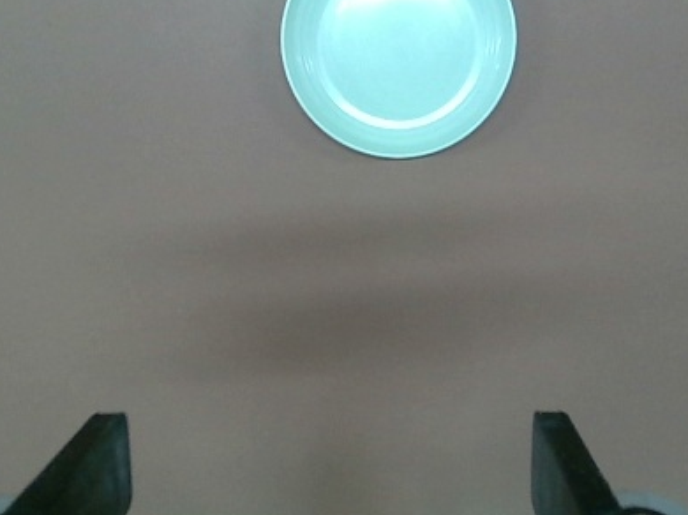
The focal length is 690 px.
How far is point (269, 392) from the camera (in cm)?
65.2
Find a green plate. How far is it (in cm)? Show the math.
Pixel: (399, 39)
Edge pixels: (279, 39), (517, 39)
Span in pixels = 517 - 279 = 238 px
Physical span ≈ 20.0 cm
Distance from the camera = focal length · physical span / span in pixels = 690 · 20.0 / 238 = 58.0 cm
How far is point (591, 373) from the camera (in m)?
0.66
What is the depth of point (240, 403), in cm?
65.4
